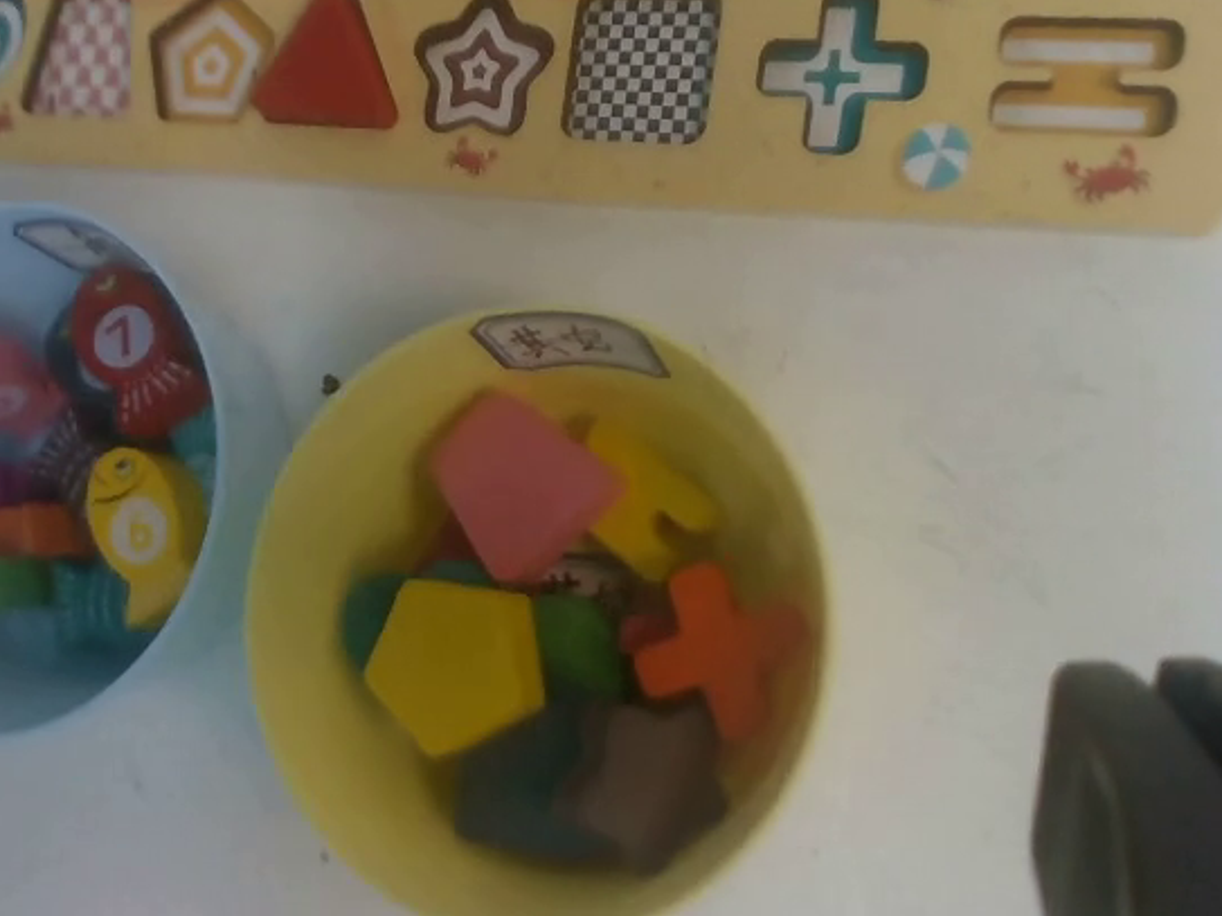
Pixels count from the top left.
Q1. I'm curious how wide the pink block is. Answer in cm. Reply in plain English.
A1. It's about 3.7 centimeters across.

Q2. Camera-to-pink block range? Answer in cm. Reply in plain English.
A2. The camera is 28.6 centimeters from the pink block.

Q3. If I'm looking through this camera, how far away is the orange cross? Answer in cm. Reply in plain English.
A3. Depth: 27.0 centimeters.

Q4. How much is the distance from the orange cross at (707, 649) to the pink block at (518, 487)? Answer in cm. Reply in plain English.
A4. Around 5.3 centimeters.

